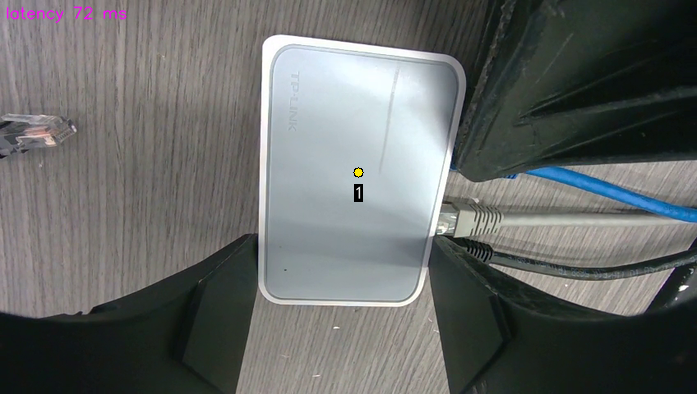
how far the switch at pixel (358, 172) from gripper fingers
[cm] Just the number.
3.5
